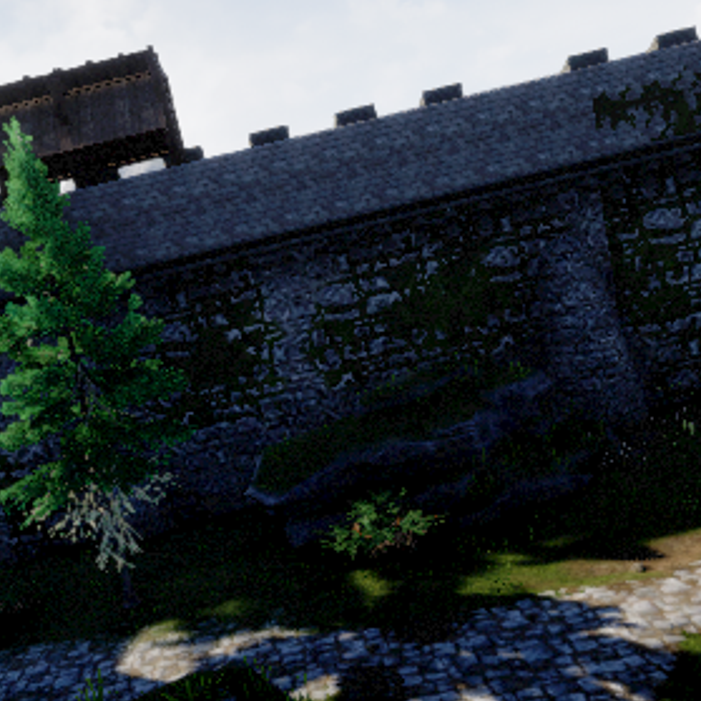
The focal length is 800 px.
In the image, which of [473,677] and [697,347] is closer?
[473,677]

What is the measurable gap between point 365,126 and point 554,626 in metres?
15.3

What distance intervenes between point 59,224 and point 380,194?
35.2ft

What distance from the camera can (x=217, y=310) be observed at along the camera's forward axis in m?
24.3

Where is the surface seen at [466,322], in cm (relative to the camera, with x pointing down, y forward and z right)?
(-80, 2526, 342)

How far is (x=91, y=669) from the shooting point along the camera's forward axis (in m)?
15.0

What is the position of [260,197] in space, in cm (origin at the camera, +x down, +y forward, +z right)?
(-444, 2358, -272)

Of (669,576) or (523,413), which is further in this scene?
(523,413)

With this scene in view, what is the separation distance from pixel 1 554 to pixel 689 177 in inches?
945

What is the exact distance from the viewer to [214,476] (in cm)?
2480

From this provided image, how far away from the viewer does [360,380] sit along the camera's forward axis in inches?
986

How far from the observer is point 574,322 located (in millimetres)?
24567

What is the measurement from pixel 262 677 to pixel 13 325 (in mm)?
9673

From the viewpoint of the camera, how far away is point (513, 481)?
19265 millimetres

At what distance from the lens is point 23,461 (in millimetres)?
23994

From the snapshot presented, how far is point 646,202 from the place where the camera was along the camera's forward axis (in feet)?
83.8

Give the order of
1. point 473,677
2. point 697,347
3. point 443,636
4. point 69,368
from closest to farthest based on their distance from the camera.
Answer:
point 473,677 < point 443,636 < point 69,368 < point 697,347

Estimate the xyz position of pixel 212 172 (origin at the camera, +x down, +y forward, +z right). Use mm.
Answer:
(-5149, 23337, -4084)

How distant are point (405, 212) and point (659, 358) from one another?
30.1ft

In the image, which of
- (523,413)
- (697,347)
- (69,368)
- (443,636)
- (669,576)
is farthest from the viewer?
(697,347)

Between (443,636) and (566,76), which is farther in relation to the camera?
(566,76)

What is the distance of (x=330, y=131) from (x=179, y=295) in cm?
649

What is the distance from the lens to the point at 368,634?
1425cm
